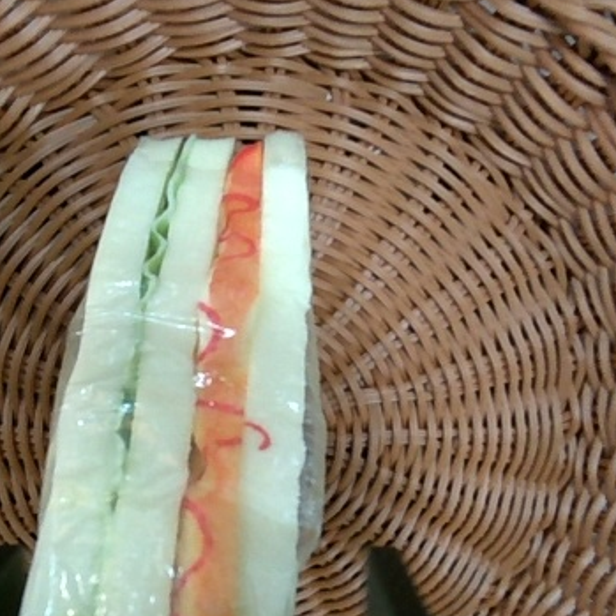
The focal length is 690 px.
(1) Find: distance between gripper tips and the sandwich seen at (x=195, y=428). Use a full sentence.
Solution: The sandwich seen at (x=195, y=428) lies roughly 46 mm from the fingertips.
